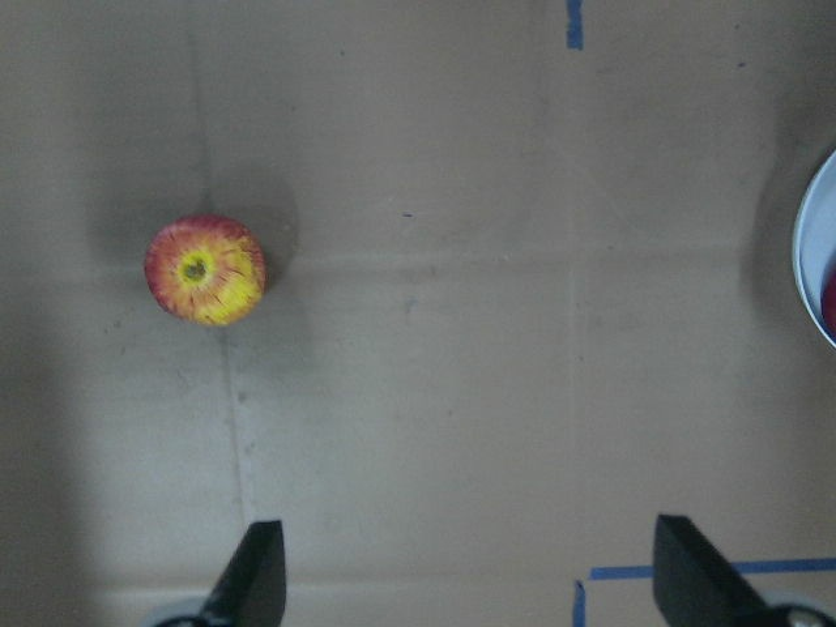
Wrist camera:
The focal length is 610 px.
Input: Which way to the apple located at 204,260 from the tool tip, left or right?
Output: left
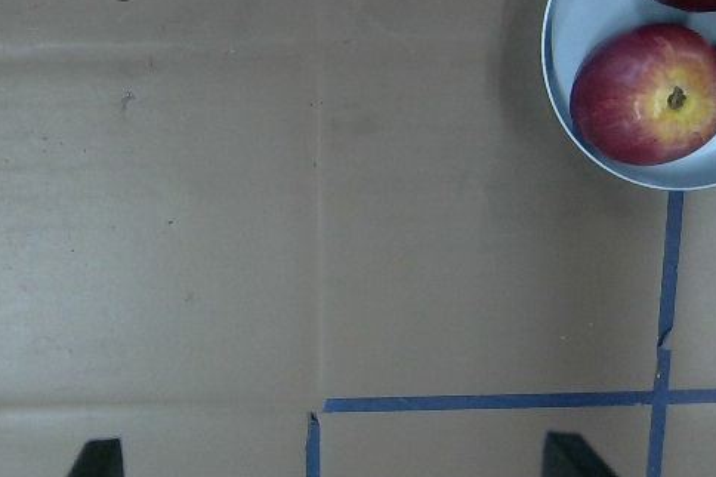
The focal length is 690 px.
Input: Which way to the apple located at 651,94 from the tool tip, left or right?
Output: right
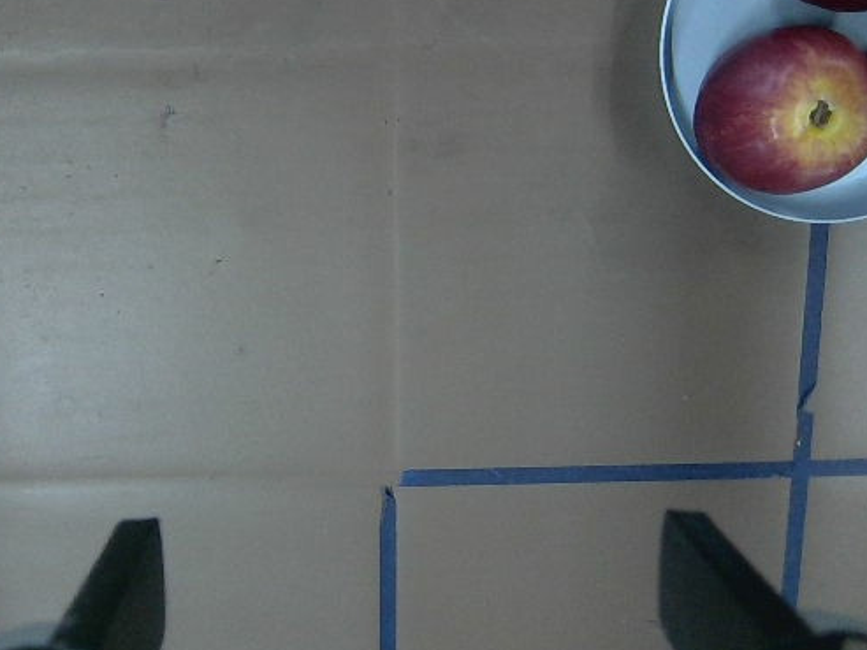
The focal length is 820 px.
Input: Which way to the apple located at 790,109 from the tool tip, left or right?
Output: right
